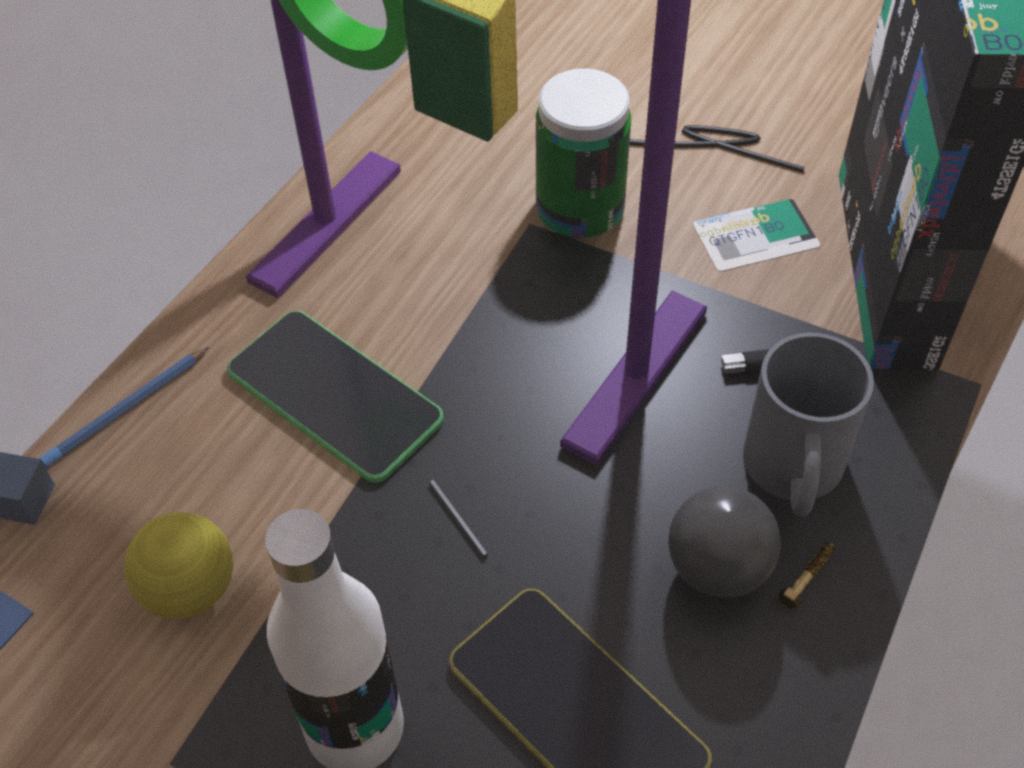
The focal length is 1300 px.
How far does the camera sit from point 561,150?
947 mm

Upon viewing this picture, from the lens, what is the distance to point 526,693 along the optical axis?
2.603ft

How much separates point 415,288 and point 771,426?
12.08 inches

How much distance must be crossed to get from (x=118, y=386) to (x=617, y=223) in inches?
15.66

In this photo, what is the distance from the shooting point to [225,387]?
944 millimetres

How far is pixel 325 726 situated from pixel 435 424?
0.26m

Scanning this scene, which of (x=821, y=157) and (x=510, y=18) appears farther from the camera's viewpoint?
(x=821, y=157)

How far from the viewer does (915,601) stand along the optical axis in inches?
72.41

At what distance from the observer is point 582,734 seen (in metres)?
0.78

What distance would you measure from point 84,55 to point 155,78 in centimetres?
16.7

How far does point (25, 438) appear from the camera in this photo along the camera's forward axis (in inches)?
79.82

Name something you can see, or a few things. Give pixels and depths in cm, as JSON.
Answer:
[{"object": "jar", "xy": [582, 152], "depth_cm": 94.3}, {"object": "pencil", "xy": [120, 408], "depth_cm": 92.5}]

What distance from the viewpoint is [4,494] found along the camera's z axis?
855 mm

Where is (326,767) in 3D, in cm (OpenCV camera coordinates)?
(-11.1, 22.9, 77.7)

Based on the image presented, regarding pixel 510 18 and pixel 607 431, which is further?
pixel 607 431

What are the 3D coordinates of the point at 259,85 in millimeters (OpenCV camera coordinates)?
(-485, -573, 2502)

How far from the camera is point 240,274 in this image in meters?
1.01
